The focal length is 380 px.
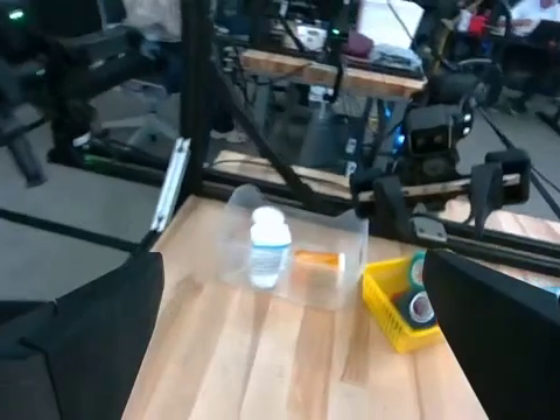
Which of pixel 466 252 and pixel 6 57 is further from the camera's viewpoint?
pixel 466 252

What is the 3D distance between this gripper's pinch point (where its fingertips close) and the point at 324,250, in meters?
0.442

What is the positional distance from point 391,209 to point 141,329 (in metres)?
0.372

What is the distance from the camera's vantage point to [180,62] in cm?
53.9

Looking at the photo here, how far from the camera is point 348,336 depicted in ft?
1.535

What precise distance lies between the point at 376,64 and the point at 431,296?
5.131ft

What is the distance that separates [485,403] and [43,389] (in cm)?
8.8

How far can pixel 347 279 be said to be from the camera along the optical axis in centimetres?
48.1

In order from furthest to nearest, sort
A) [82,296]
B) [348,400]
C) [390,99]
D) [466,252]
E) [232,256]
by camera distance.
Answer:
1. [390,99]
2. [466,252]
3. [232,256]
4. [348,400]
5. [82,296]

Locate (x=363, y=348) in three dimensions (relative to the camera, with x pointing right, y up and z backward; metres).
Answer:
(0.100, -0.166, -0.459)

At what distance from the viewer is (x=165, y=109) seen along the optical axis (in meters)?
2.218

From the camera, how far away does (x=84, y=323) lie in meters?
0.066

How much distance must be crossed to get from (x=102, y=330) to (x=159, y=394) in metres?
0.359

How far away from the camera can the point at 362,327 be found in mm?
483

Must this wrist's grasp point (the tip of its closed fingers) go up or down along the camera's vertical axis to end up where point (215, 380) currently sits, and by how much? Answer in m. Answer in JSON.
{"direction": "down", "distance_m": 0.162}

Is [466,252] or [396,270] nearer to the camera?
[396,270]

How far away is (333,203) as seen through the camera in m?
0.647

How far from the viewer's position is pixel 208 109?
57.8cm

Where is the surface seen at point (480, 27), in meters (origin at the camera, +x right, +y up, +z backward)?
(1.634, 1.493, -3.135)

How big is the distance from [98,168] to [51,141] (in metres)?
0.097

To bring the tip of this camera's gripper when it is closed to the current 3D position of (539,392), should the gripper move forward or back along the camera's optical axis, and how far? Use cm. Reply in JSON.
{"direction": "back", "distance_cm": 3.8}

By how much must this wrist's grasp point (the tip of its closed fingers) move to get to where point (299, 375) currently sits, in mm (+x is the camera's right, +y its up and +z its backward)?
(14, -163, -309)

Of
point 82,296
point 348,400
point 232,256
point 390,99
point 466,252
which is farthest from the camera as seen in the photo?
point 390,99

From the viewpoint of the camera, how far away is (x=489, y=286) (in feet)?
0.271

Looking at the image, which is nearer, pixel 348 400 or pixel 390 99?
pixel 348 400

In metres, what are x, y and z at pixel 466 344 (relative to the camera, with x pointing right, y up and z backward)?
(0.044, -0.032, -0.091)

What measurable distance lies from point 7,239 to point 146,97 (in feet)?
3.523
